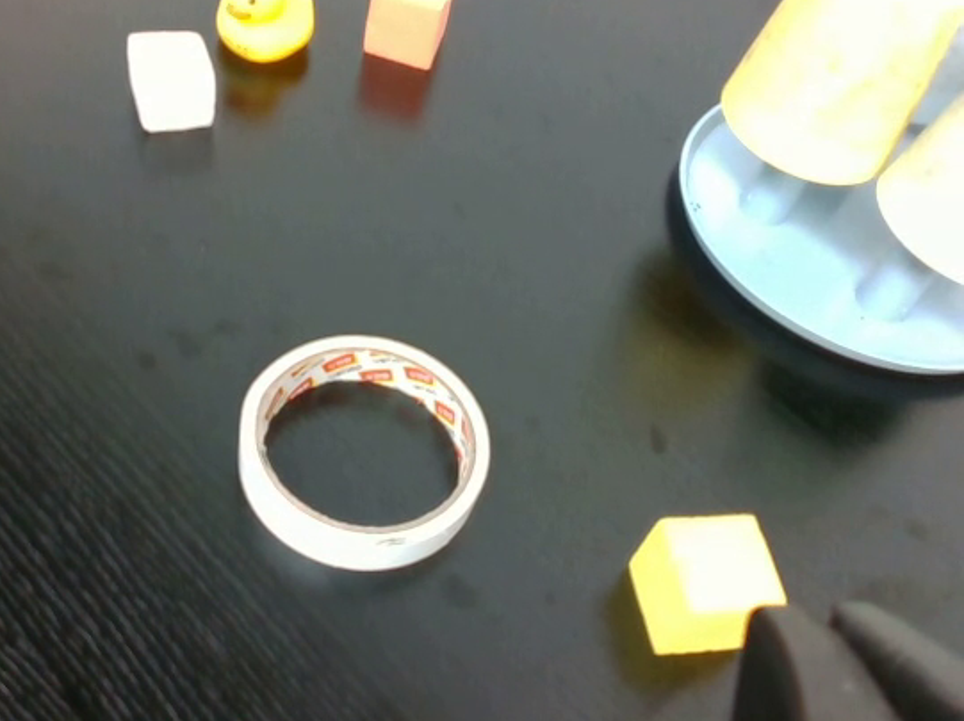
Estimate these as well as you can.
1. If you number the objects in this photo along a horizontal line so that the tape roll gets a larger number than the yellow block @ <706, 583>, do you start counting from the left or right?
right
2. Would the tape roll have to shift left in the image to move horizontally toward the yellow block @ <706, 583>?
no
